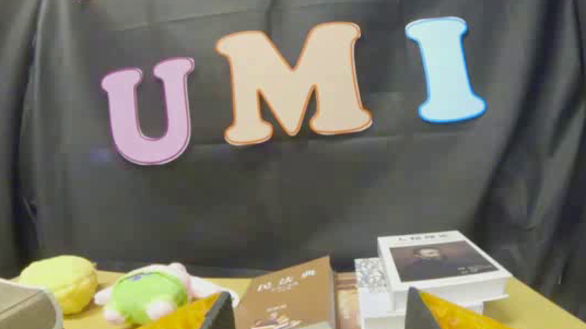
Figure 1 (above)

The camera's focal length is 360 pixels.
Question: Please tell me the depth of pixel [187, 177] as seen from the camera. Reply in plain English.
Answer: Somewhere near 937 mm.

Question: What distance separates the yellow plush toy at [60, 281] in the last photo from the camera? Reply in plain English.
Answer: The camera is 545 mm from the yellow plush toy at [60, 281] in the last photo.

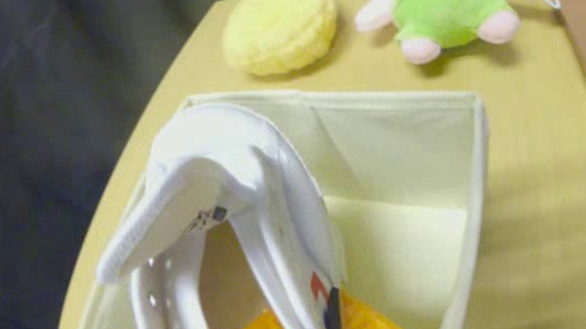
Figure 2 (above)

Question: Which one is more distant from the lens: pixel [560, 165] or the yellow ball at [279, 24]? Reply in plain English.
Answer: The yellow ball at [279, 24] sits farther back.

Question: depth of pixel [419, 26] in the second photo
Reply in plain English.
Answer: Roughly 337 mm.

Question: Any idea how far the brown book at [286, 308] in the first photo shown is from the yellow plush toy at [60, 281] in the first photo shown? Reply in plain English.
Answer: Estimated: 439 mm.

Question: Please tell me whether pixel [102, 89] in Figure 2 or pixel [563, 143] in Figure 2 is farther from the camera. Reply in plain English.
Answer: My answer is pixel [102, 89] in Figure 2.

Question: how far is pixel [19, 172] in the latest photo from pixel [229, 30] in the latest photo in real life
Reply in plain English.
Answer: About 499 mm, straight-line.

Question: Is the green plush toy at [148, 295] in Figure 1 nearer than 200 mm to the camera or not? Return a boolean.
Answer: false

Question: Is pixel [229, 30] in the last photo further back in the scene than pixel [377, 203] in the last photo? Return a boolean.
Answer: true

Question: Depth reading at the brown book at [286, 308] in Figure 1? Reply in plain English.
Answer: It's about 496 mm away.

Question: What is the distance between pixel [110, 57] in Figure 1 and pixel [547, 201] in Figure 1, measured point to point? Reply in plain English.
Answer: Around 1319 mm.

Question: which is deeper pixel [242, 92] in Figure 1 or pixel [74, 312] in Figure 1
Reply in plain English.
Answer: Pixel [242, 92] in Figure 1 is the farther one.

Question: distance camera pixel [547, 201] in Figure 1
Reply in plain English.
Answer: It's 755 mm away.

